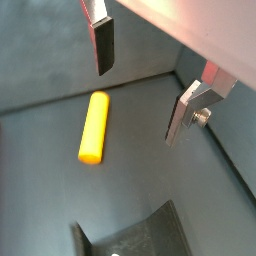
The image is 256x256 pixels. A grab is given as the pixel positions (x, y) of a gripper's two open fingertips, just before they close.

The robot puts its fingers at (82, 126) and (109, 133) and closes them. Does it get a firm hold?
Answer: Yes

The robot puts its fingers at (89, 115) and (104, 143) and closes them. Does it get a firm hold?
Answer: No

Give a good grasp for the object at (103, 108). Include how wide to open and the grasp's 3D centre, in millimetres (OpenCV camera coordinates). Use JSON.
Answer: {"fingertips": [[80, 127], [112, 129]], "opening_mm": 55, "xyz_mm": [-49, -1, 271]}

